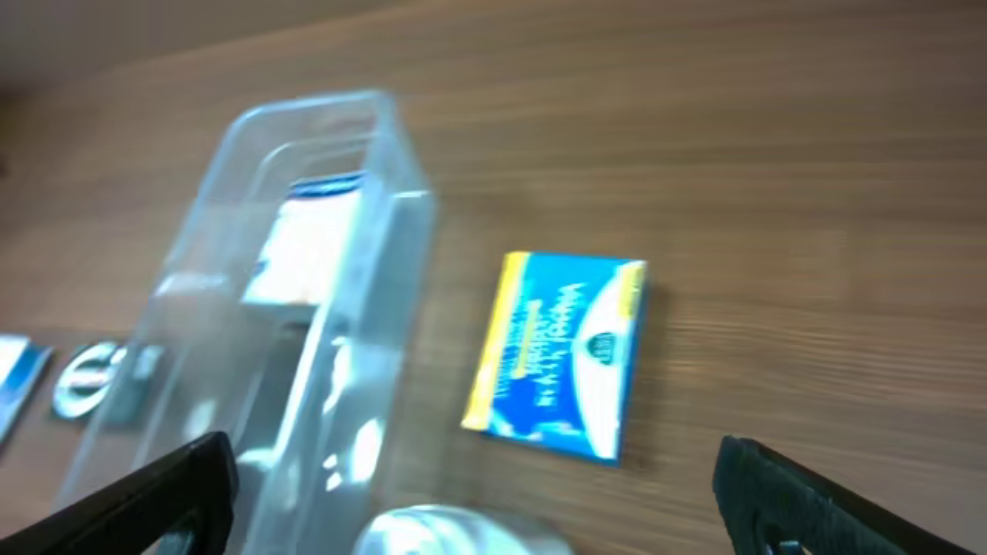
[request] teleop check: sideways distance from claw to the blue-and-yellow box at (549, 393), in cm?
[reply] Should be 3.2 centimeters right.
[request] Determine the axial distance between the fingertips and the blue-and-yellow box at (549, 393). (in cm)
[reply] Around 14.5 centimeters to go.
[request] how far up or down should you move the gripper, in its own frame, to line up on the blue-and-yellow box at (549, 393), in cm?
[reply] It's 9.7 centimeters down in the gripper's frame.
